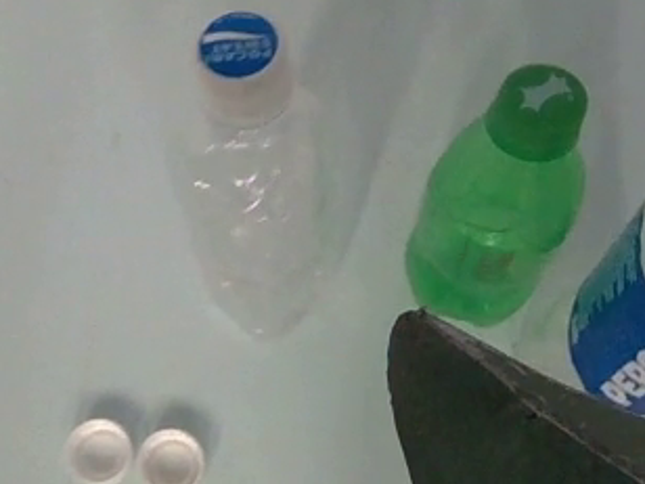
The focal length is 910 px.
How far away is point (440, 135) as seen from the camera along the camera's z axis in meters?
0.52

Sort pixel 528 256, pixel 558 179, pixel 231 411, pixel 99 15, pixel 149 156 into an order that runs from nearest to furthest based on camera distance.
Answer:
pixel 558 179 < pixel 528 256 < pixel 231 411 < pixel 149 156 < pixel 99 15

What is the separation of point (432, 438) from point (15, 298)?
1.212 ft

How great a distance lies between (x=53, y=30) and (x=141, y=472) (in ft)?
0.92

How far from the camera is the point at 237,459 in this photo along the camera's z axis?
1.412 feet

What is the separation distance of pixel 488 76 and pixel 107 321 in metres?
0.25

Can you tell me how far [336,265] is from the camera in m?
0.48

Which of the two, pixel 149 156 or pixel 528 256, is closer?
pixel 528 256

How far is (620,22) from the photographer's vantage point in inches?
21.96

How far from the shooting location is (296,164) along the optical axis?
1.050 feet

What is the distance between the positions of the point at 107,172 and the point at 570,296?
243 mm

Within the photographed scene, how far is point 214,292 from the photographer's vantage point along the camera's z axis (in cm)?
46.6

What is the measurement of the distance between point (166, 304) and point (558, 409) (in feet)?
1.22

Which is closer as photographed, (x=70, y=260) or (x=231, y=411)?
(x=231, y=411)

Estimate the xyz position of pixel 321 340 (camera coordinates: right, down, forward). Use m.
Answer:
(-0.003, 0.049, 0.460)

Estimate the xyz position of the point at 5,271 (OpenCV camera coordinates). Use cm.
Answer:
(-17.1, 1.6, 46.5)

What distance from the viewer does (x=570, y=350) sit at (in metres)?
0.40

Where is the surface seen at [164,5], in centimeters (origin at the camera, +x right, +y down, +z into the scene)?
(-9.9, -14.7, 55.1)

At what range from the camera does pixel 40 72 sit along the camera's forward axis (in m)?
0.52

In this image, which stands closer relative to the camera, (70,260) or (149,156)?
(70,260)

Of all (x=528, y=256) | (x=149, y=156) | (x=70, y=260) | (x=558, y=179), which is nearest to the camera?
(x=558, y=179)

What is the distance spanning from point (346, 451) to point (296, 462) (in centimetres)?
2.4

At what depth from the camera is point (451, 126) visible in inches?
20.48
